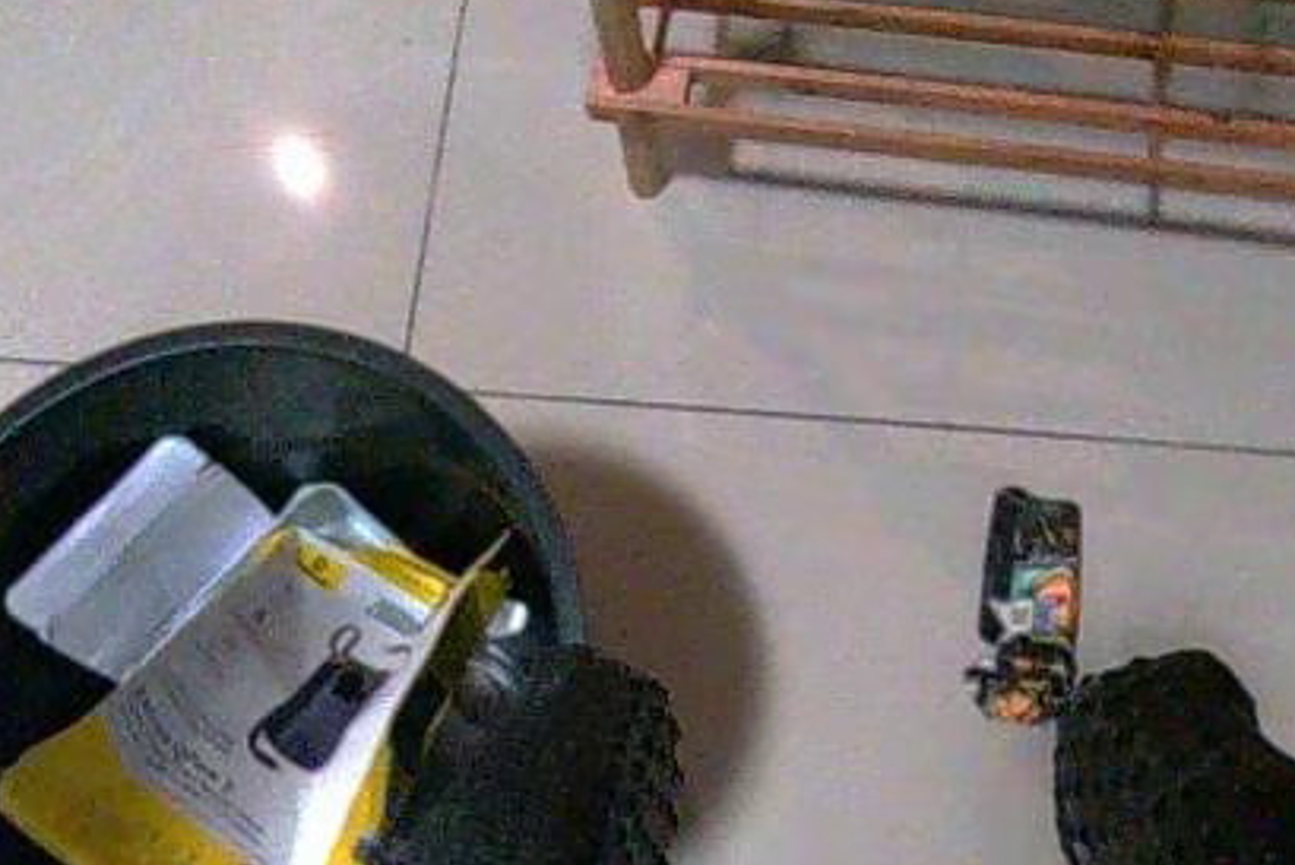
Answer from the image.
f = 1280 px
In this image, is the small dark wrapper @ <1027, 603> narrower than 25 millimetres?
no
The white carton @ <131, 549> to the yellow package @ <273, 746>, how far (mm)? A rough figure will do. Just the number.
109
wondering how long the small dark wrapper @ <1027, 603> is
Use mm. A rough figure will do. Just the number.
118
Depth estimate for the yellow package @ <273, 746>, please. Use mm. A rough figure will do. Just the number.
482
